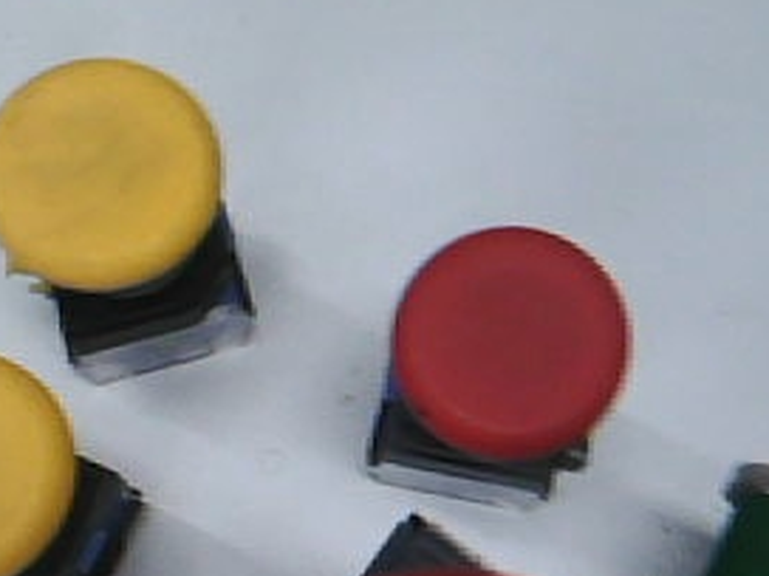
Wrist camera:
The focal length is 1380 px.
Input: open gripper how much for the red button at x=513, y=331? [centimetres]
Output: Approximately 3.7 cm.
